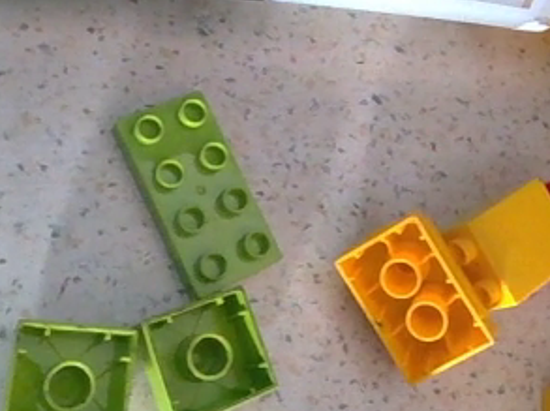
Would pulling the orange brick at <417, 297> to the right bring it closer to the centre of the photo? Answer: No.
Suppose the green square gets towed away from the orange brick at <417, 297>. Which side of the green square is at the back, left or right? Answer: Right.
